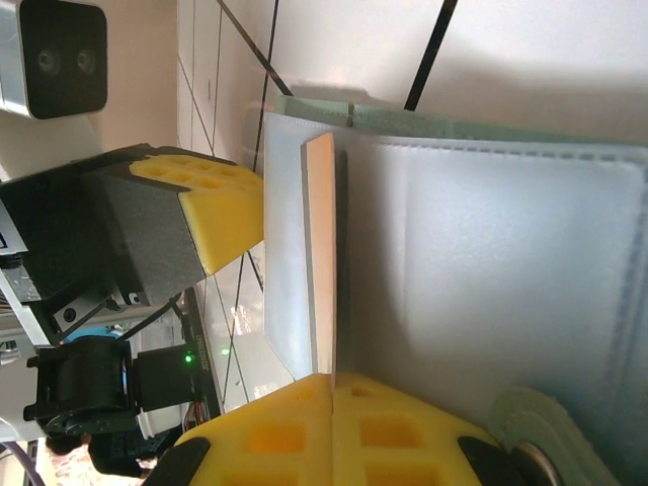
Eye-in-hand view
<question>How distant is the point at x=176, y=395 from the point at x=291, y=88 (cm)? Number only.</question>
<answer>35.9</answer>
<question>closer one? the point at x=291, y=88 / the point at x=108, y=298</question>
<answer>point at x=291, y=88</answer>
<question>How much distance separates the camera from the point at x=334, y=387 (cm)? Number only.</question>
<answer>8.1</answer>
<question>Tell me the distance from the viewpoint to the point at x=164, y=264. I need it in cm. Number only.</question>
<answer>16.0</answer>
